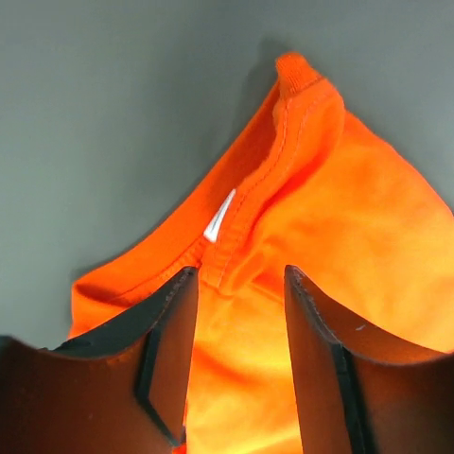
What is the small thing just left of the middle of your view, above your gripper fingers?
It's a small white tag on the orange fabric.

Determine the axial distance between the fingertips and the small white tag at (220, 218). In inches, please.
1.4 inches

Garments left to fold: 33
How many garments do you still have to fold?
I still have 33 garments to fold.

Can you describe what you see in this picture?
A bright orange piece of fabric with stitched edges and a small white tag lies on a plain grey surface, with my two gripper fingers reaching in from the bottom.

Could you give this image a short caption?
Gripper poised over bright orange cloth on a grey surface.

